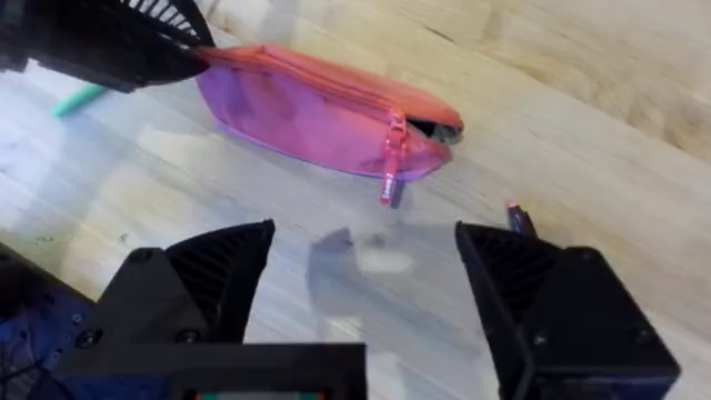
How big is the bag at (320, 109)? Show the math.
Physical size ≈ 19.8 cm
Endpoints: (198, 54), (440, 164)
Apparent size = √((440 − 198)² + (164 − 54)²) = 266 px
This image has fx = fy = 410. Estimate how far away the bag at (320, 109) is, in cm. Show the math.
Depth = focal length × physical size ÷ apparent size = 410 × 19.8 ÷ 266 = 30.5 cm
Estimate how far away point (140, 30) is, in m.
0.254
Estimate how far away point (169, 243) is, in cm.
38.7
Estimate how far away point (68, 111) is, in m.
0.401
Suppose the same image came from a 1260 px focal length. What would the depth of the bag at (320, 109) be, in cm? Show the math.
Depth = focal length × physical size ÷ apparent size = 1260 × 19.8 ÷ 266 = 93.8 cm
